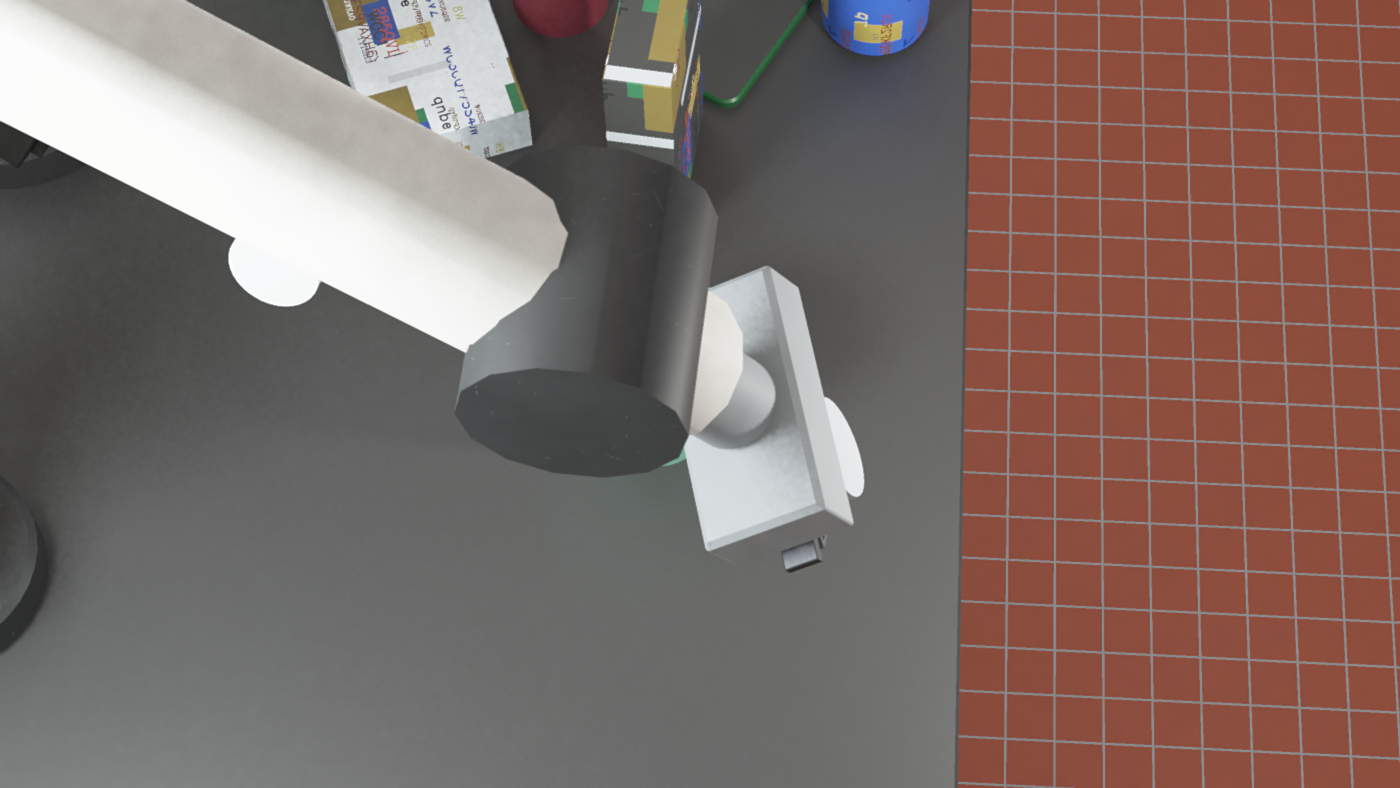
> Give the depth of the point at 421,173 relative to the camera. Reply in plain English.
Along the camera's viewing axis, the point at 421,173 is 1.06 metres out.
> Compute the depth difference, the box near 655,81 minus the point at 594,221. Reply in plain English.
From the camera, the box near 655,81 is more distant than the point at 594,221 by 0.44 metres.
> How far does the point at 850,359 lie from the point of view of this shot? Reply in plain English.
Relative to the camera, the point at 850,359 sits at a depth of 1.64 metres.
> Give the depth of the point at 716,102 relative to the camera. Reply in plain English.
Along the camera's viewing axis, the point at 716,102 is 1.71 metres out.
